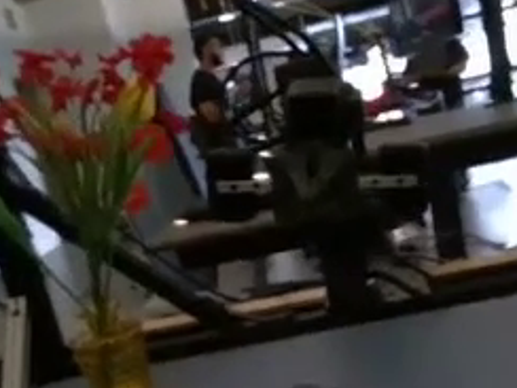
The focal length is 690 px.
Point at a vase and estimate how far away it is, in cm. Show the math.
Position in the image: (111, 355)
Edges: (86, 376), (147, 360)
Apparent size = sqrt((147 - 86)^2 + (376 - 360)^2) = 63 px
True size ≈ 6.2 cm
Distance = focal length * true size / apparent size = 690 * 6.2 / 63 = 67.9 cm
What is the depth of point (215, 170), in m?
0.60
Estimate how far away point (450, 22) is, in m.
1.08
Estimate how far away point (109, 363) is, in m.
0.67
